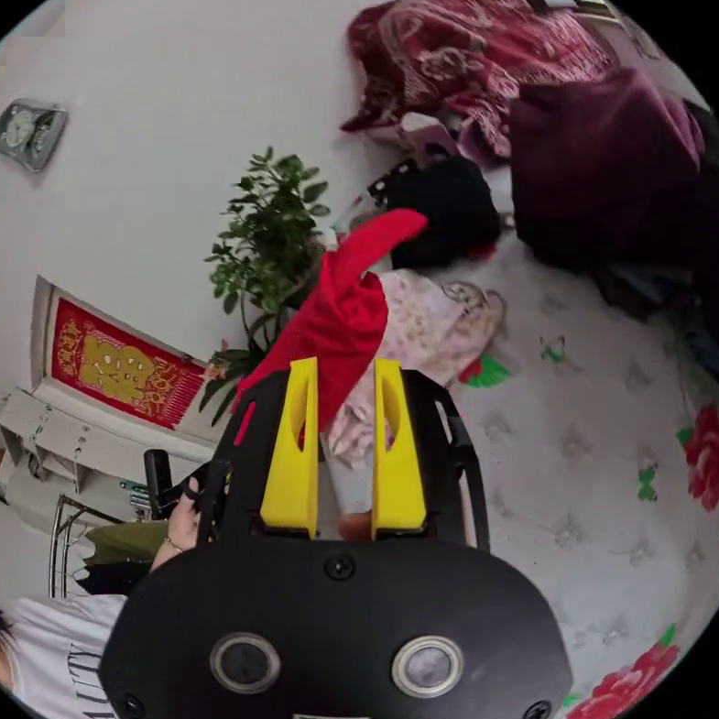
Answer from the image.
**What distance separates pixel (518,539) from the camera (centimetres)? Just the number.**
25.4

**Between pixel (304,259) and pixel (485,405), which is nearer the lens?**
pixel (485,405)

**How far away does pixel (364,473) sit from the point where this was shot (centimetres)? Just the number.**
44.5

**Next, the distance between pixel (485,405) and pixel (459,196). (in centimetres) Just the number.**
45.3

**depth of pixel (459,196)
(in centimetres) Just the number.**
49.7

